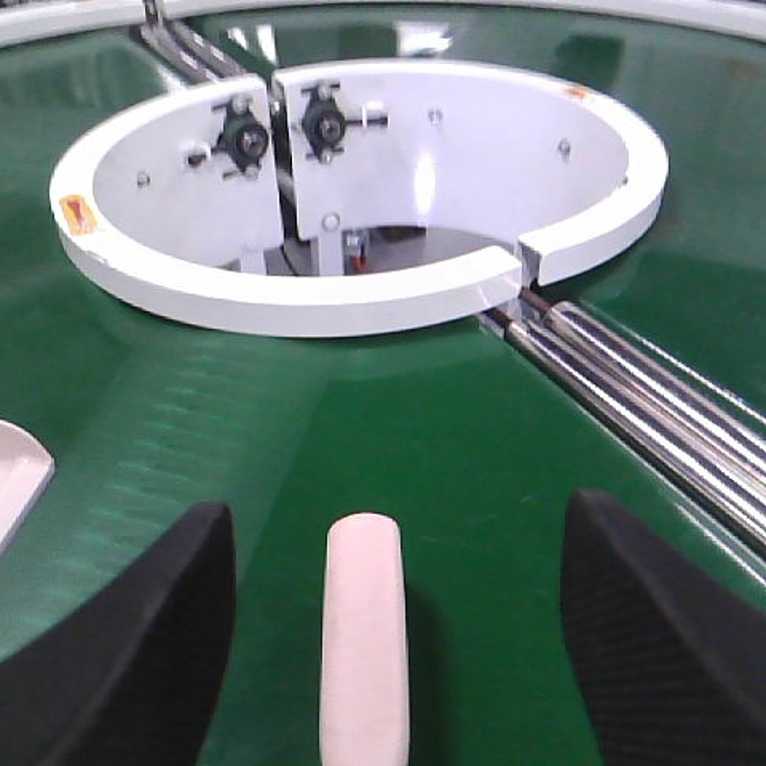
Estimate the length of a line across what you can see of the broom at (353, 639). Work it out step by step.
Real span ≈ 3.9 cm
Edge pixels: (321, 639), (406, 639)
Apparent span = 406 − 321 = 85 px
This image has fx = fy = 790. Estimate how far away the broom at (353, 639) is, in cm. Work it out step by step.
Distance from the camera = focal length × real span / apparent span = 790 × 3.9 / 85 = 36.2 cm
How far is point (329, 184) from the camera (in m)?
1.130
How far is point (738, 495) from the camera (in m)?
0.499
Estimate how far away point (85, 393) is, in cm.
58.6
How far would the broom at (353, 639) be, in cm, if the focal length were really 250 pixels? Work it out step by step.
Distance from the camera = focal length × real span / apparent span = 250 × 3.9 / 85 = 11.5 cm
